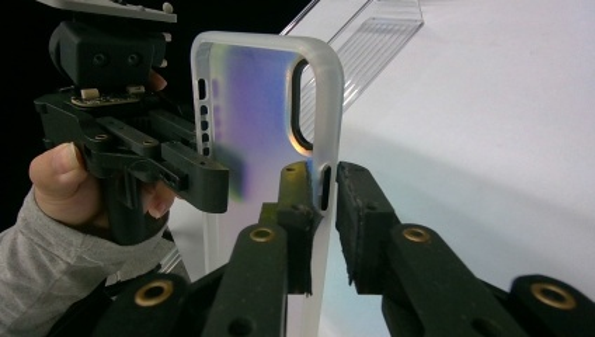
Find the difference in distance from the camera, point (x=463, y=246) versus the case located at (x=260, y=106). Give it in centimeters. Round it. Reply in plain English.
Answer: Roughly 8 centimetres farther from the camera.
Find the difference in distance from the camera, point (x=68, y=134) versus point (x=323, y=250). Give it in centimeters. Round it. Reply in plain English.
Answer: Roughly 6 centimetres farther from the camera.
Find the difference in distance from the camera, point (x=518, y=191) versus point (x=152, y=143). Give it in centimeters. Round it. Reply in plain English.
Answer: Roughly 5 centimetres farther from the camera.
